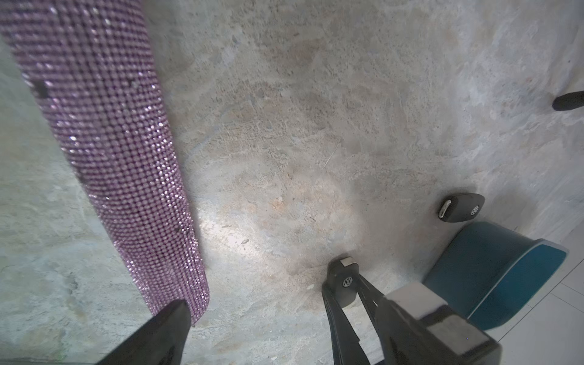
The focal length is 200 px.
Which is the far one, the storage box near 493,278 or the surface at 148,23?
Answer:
storage box near 493,278
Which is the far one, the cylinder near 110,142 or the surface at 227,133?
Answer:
surface at 227,133
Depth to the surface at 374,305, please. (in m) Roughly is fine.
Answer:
0.20
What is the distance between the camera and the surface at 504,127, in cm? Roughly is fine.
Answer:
23
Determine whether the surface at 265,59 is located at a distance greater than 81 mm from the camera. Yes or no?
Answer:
yes
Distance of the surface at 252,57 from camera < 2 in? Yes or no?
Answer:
no
